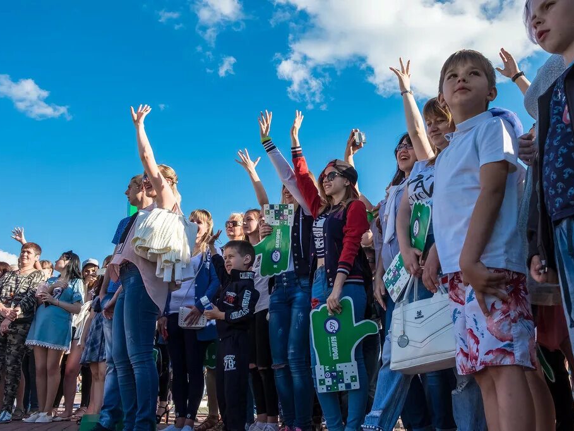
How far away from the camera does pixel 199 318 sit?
5050 mm

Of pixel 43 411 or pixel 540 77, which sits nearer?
pixel 540 77

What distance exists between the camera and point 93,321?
588 centimetres

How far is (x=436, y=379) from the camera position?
10.0 feet

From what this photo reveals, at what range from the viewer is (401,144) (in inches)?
151

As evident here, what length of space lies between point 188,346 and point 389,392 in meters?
2.72

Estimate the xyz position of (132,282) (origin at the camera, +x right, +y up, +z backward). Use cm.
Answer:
(-117, -50, -396)

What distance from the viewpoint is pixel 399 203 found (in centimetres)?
338

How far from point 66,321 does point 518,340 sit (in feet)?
20.0

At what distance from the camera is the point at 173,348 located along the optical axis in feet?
16.8

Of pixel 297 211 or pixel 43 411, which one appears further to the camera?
pixel 43 411

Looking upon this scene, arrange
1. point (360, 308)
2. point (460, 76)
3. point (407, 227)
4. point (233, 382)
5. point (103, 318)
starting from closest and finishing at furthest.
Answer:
point (460, 76)
point (407, 227)
point (360, 308)
point (233, 382)
point (103, 318)

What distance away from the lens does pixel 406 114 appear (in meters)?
3.52

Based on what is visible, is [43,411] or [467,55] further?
[43,411]

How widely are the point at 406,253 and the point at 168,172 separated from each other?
256 cm

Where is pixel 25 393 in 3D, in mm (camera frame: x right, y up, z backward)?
(-3730, -2537, -7433)

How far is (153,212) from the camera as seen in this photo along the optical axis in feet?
13.6

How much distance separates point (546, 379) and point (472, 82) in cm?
167

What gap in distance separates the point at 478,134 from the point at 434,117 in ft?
3.01

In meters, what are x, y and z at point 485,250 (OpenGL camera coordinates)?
(0.74, -0.13, -1.97)

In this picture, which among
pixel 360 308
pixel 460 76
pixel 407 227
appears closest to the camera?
pixel 460 76

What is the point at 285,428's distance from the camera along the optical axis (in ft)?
13.7

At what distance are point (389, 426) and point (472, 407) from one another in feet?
1.46
